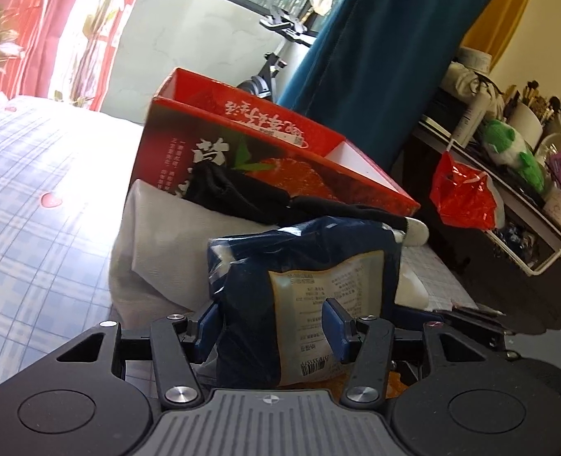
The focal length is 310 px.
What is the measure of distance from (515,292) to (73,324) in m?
1.049

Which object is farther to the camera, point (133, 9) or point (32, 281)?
point (133, 9)

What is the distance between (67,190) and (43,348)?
0.186m

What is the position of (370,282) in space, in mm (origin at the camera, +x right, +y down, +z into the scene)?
(54, 32, 175)

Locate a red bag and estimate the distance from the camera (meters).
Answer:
(462, 196), 0.522 meters

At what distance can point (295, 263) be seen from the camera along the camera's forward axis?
162 mm

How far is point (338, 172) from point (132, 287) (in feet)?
0.668

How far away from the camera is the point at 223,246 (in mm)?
158

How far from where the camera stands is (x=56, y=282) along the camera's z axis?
7.15 inches

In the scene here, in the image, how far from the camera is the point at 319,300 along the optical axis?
0.521ft

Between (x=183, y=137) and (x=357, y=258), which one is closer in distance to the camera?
(x=357, y=258)

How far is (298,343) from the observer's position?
0.490 feet

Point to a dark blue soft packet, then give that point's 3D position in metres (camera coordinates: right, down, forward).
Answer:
(302, 283), at (0.012, 0.029, 0.158)

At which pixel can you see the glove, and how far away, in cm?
[261, 200], 22.4 cm

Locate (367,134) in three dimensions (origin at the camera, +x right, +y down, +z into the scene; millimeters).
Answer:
(187, -201, 623)

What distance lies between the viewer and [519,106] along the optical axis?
2.356 ft

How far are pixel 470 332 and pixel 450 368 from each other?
16.0 cm

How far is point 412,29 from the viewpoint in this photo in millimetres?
486

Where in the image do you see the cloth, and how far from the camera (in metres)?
(162, 250), 0.177 metres

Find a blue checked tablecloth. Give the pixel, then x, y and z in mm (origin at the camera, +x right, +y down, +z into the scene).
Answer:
(23, 200), at (-246, -27, 217)

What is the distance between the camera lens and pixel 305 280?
159 millimetres

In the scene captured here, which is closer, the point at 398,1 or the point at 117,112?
the point at 398,1
